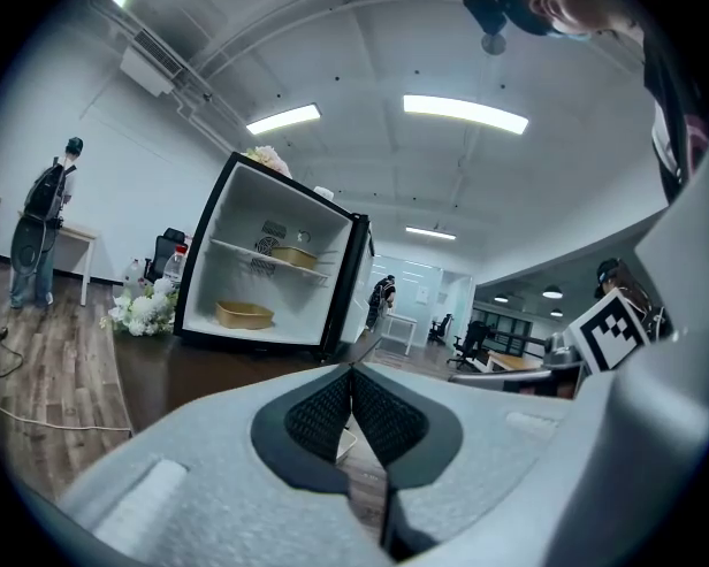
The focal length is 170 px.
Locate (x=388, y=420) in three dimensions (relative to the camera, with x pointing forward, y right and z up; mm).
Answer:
(72, 16, -67)

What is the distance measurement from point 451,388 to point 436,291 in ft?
17.184

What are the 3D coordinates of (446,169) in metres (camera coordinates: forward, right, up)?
(2.874, 1.852, 2.285)

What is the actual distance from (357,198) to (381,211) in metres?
0.827

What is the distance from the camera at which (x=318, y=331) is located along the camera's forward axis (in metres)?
0.542

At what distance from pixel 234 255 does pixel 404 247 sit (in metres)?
5.072

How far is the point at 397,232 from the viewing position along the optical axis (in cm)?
522.1

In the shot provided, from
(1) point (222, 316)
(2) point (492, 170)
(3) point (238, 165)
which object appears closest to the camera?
(3) point (238, 165)

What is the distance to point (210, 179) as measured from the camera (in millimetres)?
2281

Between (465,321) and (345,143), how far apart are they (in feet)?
17.658

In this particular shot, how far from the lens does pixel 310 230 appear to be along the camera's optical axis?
2.240 ft

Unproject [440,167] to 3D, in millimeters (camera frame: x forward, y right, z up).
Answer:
(2879, 1731, 2326)

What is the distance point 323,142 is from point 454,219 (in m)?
3.892

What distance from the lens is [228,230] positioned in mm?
500

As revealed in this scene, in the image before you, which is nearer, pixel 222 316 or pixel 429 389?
pixel 429 389

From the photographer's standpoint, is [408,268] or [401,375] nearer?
[401,375]

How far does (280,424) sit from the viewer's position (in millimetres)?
49

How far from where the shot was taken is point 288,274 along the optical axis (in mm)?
660

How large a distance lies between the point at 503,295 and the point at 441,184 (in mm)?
3927

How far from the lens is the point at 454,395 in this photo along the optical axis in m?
0.066

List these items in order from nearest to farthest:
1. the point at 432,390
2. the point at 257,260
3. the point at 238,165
the point at 432,390 → the point at 238,165 → the point at 257,260

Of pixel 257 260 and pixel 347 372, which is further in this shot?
pixel 257 260

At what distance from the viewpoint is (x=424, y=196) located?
152.55 inches
